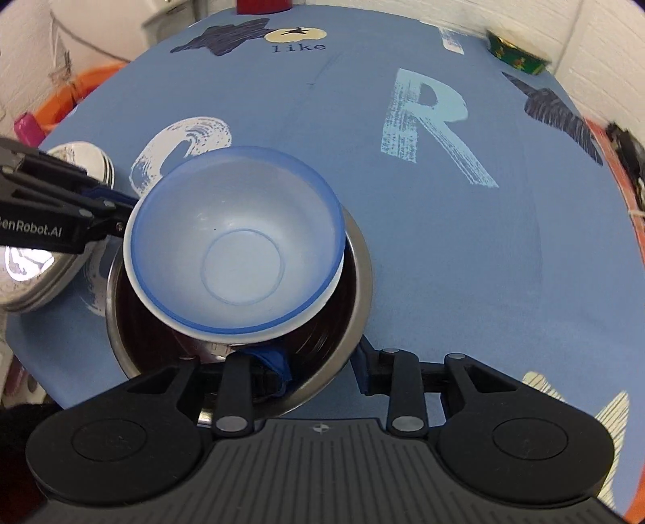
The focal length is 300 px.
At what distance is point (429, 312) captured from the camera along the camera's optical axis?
184 mm

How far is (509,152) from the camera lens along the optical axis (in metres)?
0.268

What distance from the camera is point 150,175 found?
0.788 feet

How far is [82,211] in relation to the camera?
0.099 m

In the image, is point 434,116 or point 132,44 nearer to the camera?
point 434,116

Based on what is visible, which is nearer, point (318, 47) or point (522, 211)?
point (522, 211)

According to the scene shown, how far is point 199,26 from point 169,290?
69.9 cm

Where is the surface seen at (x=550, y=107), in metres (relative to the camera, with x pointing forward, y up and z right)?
(0.347, 0.263, 0.385)

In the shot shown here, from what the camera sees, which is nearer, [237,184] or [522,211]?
[237,184]

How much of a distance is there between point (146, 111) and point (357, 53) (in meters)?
0.307

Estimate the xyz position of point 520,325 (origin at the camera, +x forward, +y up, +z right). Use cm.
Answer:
(17.9, -4.5, 14.2)

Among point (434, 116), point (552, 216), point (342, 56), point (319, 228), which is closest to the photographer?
point (319, 228)

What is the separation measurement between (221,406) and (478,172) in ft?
0.916

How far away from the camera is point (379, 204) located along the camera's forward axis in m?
0.224

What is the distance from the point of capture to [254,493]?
0.124ft

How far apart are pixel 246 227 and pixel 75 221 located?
0.280ft

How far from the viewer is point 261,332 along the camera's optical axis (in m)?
0.102

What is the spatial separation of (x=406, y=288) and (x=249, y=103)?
0.836 feet

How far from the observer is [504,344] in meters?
0.173

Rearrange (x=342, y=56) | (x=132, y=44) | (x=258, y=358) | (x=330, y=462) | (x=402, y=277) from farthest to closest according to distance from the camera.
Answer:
1. (x=132, y=44)
2. (x=342, y=56)
3. (x=402, y=277)
4. (x=258, y=358)
5. (x=330, y=462)

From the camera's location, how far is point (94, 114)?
309mm

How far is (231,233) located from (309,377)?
81 mm

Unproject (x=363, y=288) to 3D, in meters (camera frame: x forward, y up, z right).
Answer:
(0.128, -0.011, 0.018)
